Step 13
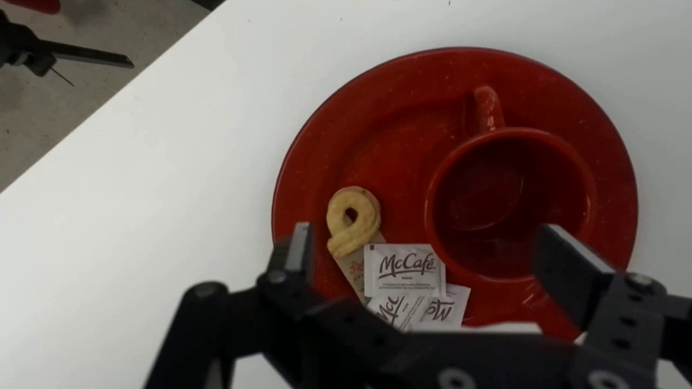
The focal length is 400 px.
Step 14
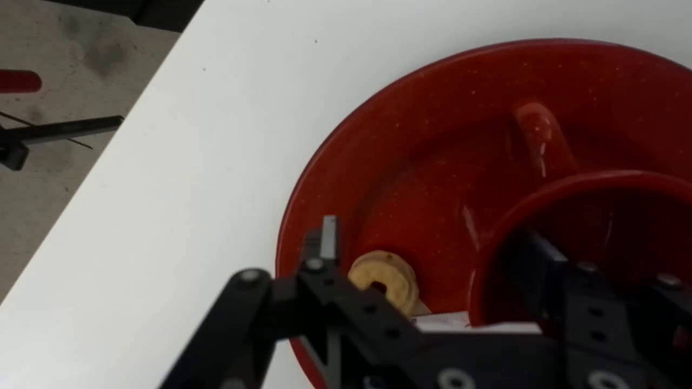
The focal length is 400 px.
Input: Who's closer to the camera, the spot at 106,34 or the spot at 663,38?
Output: spot at 663,38
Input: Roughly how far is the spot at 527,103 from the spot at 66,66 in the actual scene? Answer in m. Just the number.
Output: 1.614
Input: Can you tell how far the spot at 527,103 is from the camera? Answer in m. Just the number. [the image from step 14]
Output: 0.187
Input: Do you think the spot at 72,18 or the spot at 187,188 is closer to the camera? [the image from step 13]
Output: spot at 187,188
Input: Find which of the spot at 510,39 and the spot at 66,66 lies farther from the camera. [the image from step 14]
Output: spot at 66,66
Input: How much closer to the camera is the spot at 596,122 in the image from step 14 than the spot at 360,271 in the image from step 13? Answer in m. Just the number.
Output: 0.122
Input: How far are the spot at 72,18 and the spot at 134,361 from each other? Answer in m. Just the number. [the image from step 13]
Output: 1.368
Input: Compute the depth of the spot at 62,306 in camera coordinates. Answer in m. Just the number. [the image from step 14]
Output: 0.294
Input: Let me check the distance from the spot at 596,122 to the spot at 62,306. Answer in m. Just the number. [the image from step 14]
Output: 0.364
